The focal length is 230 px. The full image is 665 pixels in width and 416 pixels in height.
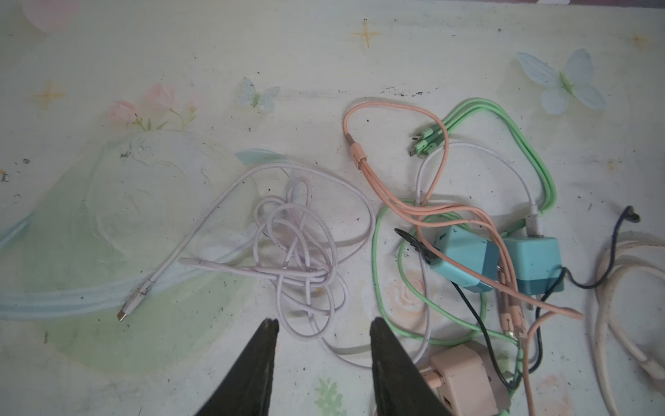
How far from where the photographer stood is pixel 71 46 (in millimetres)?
236

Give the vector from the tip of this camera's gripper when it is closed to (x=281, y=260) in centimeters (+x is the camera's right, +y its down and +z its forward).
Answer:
(-3.8, 0.0, 11.7)

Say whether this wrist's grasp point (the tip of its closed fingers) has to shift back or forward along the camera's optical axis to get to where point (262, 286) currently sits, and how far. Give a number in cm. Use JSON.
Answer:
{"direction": "forward", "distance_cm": 11.2}

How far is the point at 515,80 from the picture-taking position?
280 mm

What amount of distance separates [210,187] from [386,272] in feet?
0.593

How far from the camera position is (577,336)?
8.76 inches

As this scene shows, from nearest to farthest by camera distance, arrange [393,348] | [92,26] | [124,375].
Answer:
[393,348], [124,375], [92,26]

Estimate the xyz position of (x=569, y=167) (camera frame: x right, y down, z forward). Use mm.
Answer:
(275, -34, 261)

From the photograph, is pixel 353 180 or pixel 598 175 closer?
pixel 353 180

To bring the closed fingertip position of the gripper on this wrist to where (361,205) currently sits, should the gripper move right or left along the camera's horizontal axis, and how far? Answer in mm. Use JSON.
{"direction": "right", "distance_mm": 38}

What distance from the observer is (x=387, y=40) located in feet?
0.900

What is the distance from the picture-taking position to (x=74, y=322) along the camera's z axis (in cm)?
18.7

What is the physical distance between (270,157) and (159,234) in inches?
4.61

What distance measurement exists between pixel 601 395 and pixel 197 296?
37.2 cm

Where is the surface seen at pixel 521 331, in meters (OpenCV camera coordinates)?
(0.166, 0.103, 0.195)

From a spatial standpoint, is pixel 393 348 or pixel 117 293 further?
pixel 117 293

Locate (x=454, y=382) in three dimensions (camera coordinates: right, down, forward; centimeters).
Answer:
(10.3, 13.4, 18.3)

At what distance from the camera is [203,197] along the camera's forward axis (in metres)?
0.217

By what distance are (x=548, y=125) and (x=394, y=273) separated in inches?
9.73

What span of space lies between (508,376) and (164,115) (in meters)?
0.393

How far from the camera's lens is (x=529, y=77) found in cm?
28.3

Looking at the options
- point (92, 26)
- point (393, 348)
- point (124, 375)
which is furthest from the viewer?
point (92, 26)

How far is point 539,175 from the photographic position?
0.837ft

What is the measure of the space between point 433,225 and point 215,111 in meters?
0.233

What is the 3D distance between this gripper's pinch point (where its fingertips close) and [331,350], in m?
0.126

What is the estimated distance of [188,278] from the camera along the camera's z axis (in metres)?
0.202
